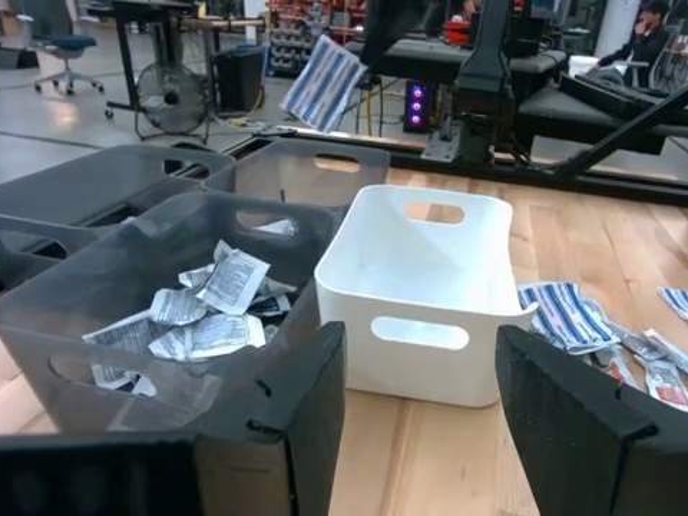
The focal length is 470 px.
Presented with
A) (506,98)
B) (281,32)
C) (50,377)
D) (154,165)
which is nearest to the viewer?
(50,377)

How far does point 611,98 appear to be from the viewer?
0.96 metres

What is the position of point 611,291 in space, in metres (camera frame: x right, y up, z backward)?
(0.266, -0.033, -0.438)

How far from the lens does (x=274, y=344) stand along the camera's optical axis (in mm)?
283

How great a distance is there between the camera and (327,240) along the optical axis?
0.39 metres

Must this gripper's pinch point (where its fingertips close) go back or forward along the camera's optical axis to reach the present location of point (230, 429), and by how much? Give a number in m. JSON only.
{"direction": "back", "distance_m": 0.047}

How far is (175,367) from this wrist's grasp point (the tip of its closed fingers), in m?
0.18

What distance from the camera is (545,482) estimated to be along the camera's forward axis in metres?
0.08

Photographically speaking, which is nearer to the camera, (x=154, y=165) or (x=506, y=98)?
(x=154, y=165)

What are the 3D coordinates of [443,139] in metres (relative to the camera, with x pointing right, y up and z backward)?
(0.169, 0.199, -0.774)

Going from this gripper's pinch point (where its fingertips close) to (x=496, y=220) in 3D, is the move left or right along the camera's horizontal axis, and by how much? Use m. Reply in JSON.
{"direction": "right", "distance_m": 0.119}

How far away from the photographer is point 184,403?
24.4 cm

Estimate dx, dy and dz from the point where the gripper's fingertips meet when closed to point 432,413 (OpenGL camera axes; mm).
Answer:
(39, -82, -192)

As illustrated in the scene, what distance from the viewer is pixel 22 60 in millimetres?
4447

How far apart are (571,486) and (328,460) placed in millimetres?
43

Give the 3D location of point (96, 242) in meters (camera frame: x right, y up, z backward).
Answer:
(-0.165, 0.010, -0.325)

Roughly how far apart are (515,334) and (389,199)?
0.34 meters

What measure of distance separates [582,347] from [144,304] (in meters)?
0.34

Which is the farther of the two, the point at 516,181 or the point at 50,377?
the point at 516,181

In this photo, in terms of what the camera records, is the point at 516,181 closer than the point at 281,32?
Yes

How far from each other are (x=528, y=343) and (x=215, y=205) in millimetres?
351

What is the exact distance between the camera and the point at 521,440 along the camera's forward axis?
0.09m

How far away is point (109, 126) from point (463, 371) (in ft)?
12.21

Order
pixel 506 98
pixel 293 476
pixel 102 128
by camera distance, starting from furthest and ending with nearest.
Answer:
pixel 102 128
pixel 506 98
pixel 293 476

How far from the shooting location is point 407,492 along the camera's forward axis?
254mm

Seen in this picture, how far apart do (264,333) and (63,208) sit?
0.27 meters

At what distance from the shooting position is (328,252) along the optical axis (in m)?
0.31
